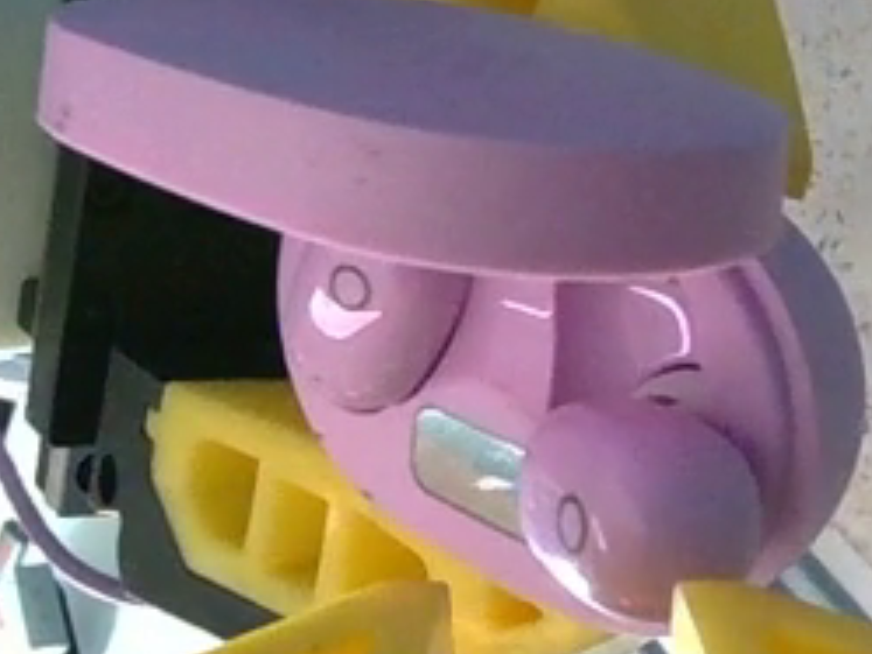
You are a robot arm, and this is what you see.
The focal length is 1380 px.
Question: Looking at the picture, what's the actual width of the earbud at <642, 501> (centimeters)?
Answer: 1.8 cm

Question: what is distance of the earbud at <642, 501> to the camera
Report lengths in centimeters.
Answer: 10.0 cm

